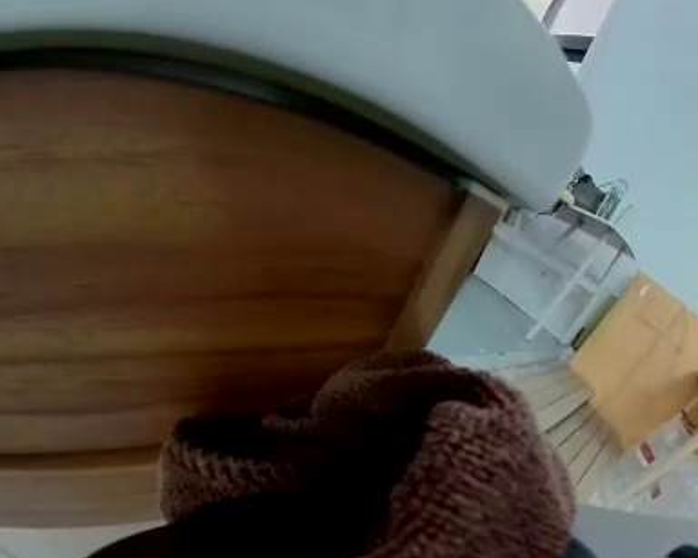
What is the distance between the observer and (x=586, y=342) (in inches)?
56.42

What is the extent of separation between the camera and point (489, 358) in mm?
1068

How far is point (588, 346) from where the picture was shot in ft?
4.63

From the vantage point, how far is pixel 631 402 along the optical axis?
1029 mm

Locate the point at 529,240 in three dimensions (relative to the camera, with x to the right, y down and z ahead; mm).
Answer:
(1316, -342, 1811)

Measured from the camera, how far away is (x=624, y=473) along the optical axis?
753mm

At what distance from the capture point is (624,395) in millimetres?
1087

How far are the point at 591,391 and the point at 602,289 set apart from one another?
0.69 m

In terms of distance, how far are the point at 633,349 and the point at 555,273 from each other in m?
0.74

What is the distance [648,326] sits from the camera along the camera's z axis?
1.09 meters

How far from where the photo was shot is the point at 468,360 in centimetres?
99.8

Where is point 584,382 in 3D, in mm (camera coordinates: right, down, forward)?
(1542, 612, 1313)

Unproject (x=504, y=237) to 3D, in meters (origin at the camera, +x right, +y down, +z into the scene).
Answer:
(1.226, -0.385, 2.034)

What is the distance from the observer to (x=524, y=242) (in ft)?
6.09
